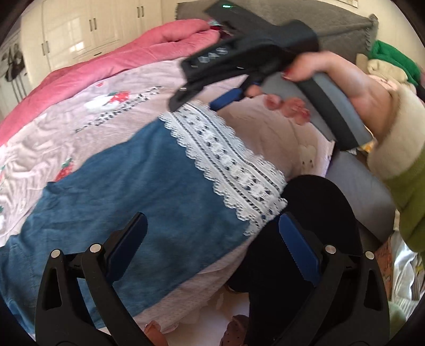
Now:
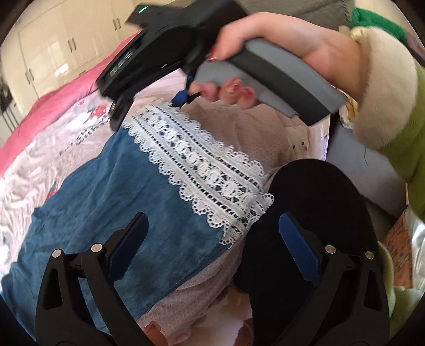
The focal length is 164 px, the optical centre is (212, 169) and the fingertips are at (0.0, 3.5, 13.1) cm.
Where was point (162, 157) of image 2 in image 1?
[198, 155]
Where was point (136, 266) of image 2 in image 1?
[167, 250]
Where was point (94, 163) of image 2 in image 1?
[124, 148]
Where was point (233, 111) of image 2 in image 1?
[258, 125]
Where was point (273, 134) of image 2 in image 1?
[289, 149]
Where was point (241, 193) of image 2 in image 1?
[266, 194]
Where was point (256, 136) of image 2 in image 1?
[276, 149]
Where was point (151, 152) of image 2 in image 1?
[188, 148]
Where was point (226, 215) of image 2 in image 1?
[253, 211]
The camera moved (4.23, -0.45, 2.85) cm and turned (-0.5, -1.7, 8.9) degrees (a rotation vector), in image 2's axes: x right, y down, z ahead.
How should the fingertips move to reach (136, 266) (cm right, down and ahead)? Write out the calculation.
Same point in image 1: (167, 250)
Lens distortion: too large to triangulate
Depth by eye ≈ 11.8 cm
Right of the camera ≈ -6.9 cm
Down from the camera ≈ 8.8 cm
From the fingertips = (right, down, depth) − fingertips = (-6.9, 8.8, 11.8) − (0.0, 3.5, 13.1) = (-6.9, 5.3, -1.3) cm
Would closing now pinch that exact spot? no
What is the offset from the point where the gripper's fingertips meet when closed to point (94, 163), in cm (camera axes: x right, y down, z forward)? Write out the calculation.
Same point in image 1: (124, 148)
Lens distortion: too large to triangulate
Depth by eye ≈ 18.9 cm
Right of the camera ≈ -16.7 cm
Down from the camera ≈ -1.0 cm
From the fingertips = (right, down, depth) − fingertips = (-16.7, -1.0, 18.9) − (0.0, 3.5, 13.1) = (-16.7, -4.5, 5.8) cm
Would closing now pinch that exact spot? no
